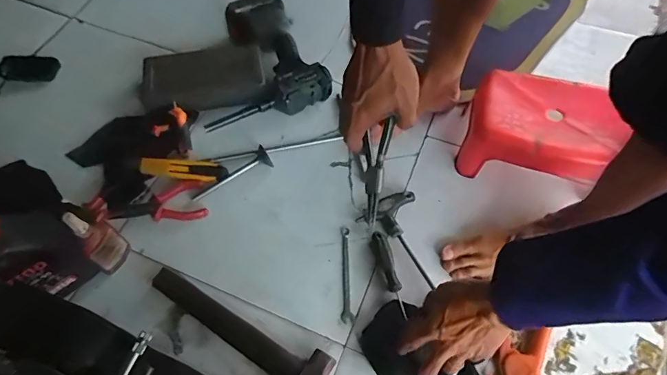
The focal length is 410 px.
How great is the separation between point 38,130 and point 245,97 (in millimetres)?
520

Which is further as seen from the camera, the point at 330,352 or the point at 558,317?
the point at 330,352

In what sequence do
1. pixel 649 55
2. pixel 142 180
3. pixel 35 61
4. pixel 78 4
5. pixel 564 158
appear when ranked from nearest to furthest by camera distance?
1. pixel 649 55
2. pixel 564 158
3. pixel 142 180
4. pixel 35 61
5. pixel 78 4

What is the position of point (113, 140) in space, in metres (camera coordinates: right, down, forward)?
(-0.379, -0.080, 0.690)

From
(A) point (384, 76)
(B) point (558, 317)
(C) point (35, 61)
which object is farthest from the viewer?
(C) point (35, 61)

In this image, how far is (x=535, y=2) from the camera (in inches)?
39.21

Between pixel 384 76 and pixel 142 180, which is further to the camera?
pixel 142 180

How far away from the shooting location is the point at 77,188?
0.671 meters

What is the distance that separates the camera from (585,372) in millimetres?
565

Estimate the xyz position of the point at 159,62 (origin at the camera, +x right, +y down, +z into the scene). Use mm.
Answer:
(-324, -232, 755)

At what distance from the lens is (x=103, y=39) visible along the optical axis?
972mm

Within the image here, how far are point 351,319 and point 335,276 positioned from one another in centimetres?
6.9

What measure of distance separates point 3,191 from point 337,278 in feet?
1.760

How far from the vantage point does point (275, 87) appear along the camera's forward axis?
74.4 cm

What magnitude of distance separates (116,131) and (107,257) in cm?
24.6

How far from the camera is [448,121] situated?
2.561 ft

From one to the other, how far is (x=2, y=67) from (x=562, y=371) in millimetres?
1088

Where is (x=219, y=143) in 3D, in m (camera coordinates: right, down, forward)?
(-0.204, -0.078, 0.726)

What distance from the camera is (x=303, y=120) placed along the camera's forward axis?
0.766m

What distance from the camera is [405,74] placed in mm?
428

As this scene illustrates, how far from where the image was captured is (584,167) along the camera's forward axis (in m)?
0.615

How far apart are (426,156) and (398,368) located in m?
0.364
